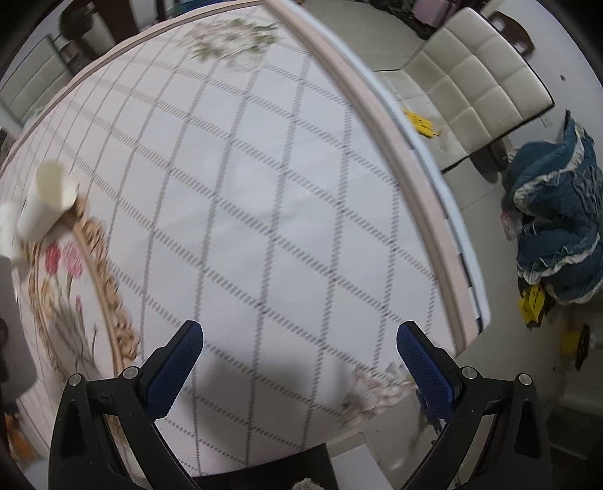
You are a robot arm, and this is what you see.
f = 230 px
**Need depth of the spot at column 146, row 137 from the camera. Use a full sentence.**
From the viewpoint of this photo, the spot at column 146, row 137 is 19.2 centimetres away.

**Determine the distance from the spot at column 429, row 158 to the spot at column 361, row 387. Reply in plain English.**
Straight-line distance, the spot at column 429, row 158 to the spot at column 361, row 387: 26.5 centimetres.

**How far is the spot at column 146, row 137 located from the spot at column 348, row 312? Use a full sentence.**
Going straight from the spot at column 146, row 137 to the spot at column 348, row 312 covers 28.4 centimetres.

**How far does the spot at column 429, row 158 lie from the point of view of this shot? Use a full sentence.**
The distance between the lens and the spot at column 429, row 158 is 22.8 centimetres.

